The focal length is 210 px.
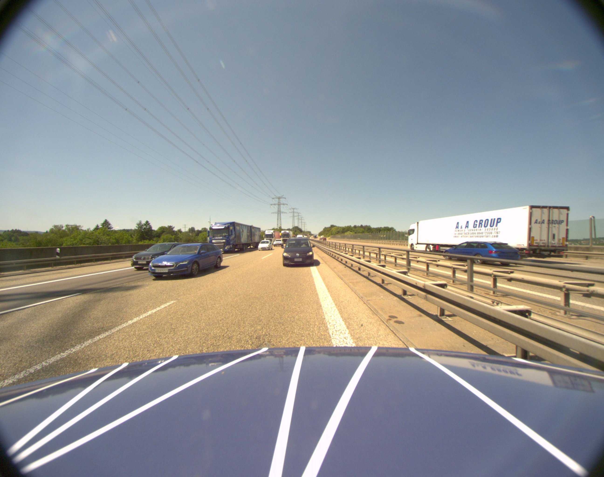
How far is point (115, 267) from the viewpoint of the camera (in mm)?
15207

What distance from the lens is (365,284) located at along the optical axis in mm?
7050

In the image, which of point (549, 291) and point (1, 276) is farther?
point (1, 276)

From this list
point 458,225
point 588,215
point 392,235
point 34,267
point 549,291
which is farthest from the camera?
point 392,235

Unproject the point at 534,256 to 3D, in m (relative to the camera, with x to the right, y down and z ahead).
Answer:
(10.94, 0.72, 10.03)

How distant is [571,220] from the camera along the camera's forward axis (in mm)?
12161

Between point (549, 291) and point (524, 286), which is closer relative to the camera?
point (549, 291)

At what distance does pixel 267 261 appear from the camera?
1589cm

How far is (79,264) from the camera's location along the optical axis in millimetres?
15927

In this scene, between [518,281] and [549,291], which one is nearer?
[549,291]

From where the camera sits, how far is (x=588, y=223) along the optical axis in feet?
39.6

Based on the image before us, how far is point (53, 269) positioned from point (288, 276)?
52.1 ft

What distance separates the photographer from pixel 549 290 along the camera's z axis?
13.5 ft

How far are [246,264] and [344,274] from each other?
7597mm

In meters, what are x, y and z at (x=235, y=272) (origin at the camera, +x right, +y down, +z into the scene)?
(-3.49, 1.64, 10.91)

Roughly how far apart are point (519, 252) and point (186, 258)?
16.1 metres

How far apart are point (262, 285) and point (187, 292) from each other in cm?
248

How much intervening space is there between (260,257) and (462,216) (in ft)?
64.7

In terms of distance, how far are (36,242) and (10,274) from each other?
97.2 meters

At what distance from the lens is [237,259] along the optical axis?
59.5ft

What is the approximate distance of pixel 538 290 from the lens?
13.0 feet

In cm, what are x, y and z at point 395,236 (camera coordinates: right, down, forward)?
(2404, -128, 5528)

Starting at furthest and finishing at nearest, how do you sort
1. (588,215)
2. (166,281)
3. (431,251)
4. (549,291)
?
(431,251) → (588,215) → (166,281) → (549,291)
